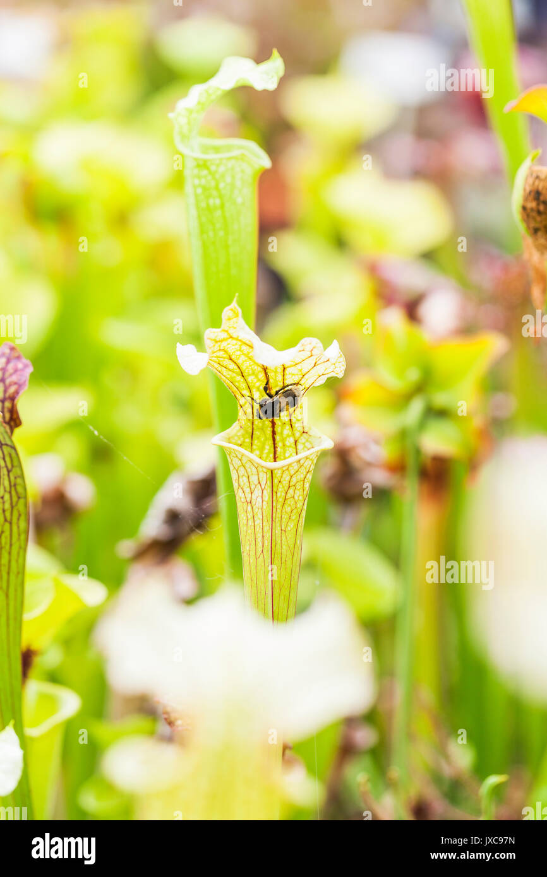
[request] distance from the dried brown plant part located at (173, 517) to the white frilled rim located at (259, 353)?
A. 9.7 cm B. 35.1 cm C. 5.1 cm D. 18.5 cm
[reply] A
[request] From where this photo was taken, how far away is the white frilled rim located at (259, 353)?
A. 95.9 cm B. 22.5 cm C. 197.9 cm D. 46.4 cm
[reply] B
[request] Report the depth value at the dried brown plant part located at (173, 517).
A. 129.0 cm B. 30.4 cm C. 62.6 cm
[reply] B
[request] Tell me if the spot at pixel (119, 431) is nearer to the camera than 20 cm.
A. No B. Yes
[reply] A
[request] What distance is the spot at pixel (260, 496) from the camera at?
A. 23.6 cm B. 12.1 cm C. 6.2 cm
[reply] A
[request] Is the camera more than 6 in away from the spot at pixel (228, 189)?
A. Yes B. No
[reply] A
